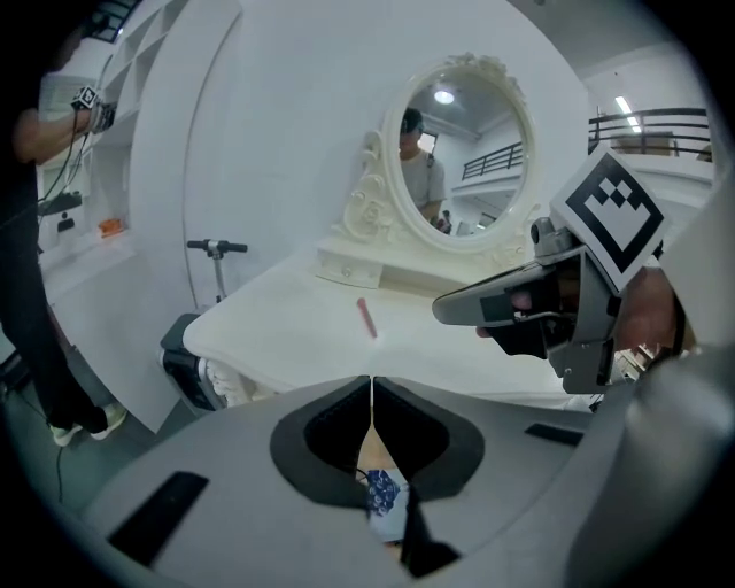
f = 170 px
Checking: how far is the spot at (350, 357) from the spot at (449, 233)?
A. 19.3 in
B. 40.1 in
Answer: A
Checking: how far is the spot at (480, 288) from the spot at (255, 223)?
A. 44.0 in
B. 26.5 in
Answer: B
Checking: how far is the spot at (516, 278) from the spot at (356, 155)?
A. 21.2 in
B. 13.1 in
C. 55.4 in
D. 34.3 in
Answer: A
Find the distance between the spot at (252, 145) and the camera.
A. 32.2 in
B. 125.6 in
C. 16.3 in
D. 63.6 in
Answer: C
Work out how far the spot at (516, 278) is from the camera's viewpoint.
A. 2.2 in
B. 6.8 in
C. 1.2 in
D. 3.8 in
Answer: D
Who's farther from the camera here, the spot at (449, 233) or the spot at (356, 155)?
A. the spot at (356, 155)
B. the spot at (449, 233)
Answer: B
